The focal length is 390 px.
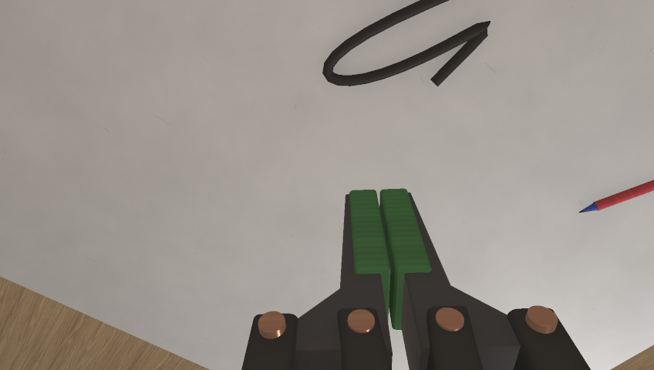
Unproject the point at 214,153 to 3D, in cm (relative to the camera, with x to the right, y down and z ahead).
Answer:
(-8.3, -2.3, 29.1)

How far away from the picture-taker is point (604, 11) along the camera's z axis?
0.770ft

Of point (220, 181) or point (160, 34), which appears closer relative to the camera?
point (160, 34)

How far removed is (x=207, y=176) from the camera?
0.301 metres

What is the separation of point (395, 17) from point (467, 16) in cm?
4.5

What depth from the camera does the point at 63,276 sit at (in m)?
0.359

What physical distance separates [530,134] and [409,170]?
0.087 metres

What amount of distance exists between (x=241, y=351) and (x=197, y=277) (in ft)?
0.338

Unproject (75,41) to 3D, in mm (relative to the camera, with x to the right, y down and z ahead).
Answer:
(-163, -93, 255)

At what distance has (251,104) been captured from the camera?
0.891ft

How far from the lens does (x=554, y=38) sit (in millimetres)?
243

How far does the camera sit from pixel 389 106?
26.9 cm

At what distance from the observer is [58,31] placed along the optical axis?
0.253 metres

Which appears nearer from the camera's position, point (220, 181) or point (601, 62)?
point (601, 62)

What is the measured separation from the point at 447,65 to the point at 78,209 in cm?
30.4

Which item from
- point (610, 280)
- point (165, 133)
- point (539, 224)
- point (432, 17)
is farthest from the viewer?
point (610, 280)

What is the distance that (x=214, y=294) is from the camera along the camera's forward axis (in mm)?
363

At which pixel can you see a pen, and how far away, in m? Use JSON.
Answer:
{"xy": [620, 196], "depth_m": 0.289}
